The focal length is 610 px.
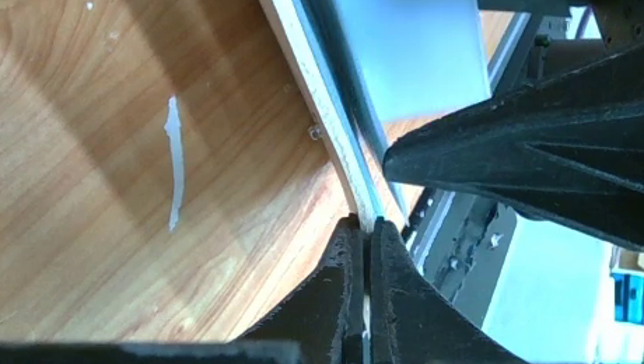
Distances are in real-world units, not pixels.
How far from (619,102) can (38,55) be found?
0.12m

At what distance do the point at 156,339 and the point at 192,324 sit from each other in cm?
1.2

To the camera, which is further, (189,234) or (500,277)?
(500,277)

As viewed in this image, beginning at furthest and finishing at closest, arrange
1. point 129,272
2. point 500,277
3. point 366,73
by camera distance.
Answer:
1. point 500,277
2. point 366,73
3. point 129,272

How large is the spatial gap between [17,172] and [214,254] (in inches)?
2.42

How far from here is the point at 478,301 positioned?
0.36m

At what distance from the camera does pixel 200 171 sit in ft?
0.55

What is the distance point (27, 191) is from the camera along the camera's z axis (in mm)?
126

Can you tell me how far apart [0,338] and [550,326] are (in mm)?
517

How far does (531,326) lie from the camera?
484 mm

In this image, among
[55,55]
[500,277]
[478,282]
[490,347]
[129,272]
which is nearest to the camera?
[490,347]

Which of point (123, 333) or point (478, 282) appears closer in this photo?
point (123, 333)

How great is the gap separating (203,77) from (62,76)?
0.135ft

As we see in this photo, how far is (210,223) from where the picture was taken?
0.17 m

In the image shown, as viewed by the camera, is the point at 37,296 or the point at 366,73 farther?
the point at 366,73

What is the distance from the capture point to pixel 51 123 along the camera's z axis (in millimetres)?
129

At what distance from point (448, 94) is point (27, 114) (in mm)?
119

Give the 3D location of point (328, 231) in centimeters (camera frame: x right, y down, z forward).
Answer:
(0.3, 1.8, 22.1)

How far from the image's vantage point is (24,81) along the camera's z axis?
0.406ft

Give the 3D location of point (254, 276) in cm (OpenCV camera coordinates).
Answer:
(-2.0, 2.9, 18.8)

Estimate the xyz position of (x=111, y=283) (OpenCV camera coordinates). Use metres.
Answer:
(-0.048, 0.023, 0.145)

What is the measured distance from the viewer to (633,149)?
0.14 metres

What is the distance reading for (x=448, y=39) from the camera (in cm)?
17.7
